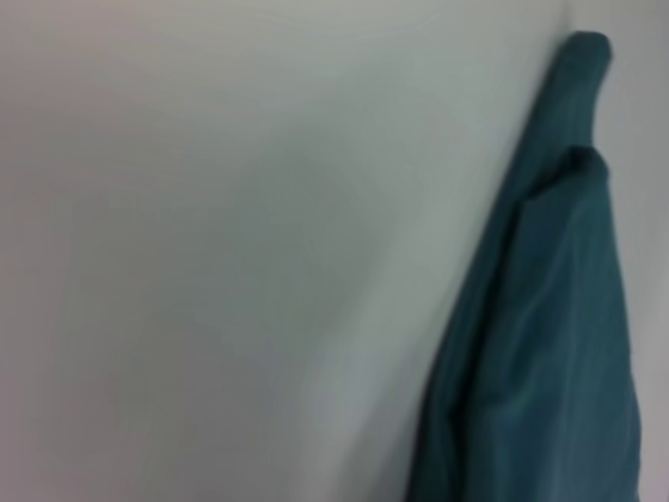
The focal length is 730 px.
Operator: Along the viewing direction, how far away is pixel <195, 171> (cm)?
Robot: Its depth is about 10.8cm.
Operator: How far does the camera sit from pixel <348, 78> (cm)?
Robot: Somewhere near 14.4cm.
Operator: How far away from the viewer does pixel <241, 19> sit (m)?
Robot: Depth: 0.114m.
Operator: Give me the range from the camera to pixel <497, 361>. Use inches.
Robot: Approximately 8.0in.
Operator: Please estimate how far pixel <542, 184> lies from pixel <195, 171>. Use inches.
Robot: Estimated: 6.5in.
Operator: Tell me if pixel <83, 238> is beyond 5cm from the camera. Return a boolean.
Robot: true
